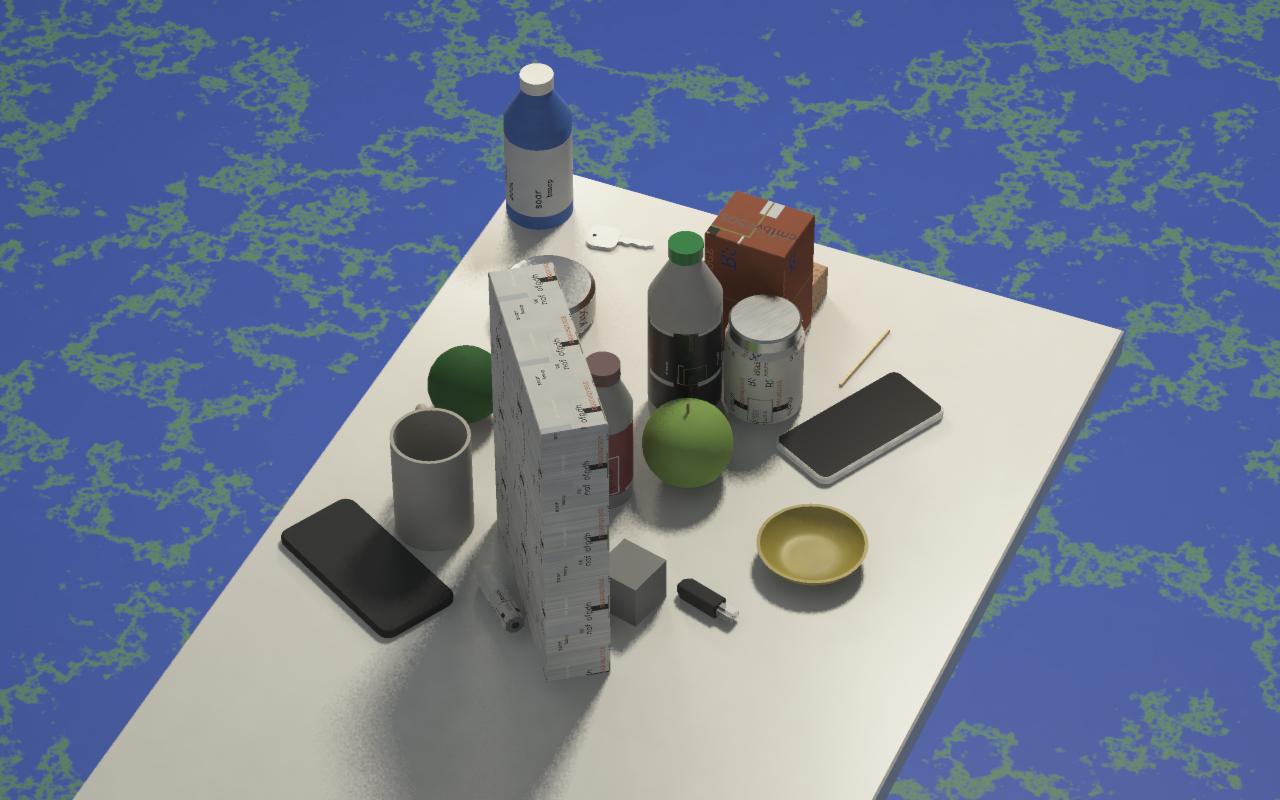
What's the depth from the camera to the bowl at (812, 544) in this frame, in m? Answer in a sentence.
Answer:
The picture puts the bowl at (812, 544) at a depth of 3.40 metres.
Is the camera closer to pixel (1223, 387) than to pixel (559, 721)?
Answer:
Nope
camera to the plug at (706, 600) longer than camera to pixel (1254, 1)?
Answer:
Nope
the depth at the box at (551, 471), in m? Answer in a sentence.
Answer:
Measured from the camera, the box at (551, 471) is 3.14 metres away.
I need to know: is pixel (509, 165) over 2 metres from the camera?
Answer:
Yep
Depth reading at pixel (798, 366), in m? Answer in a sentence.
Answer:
The scene depth at pixel (798, 366) is 3.48 metres.
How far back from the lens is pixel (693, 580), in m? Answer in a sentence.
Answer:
Looking through the camera, pixel (693, 580) is about 3.36 metres away.
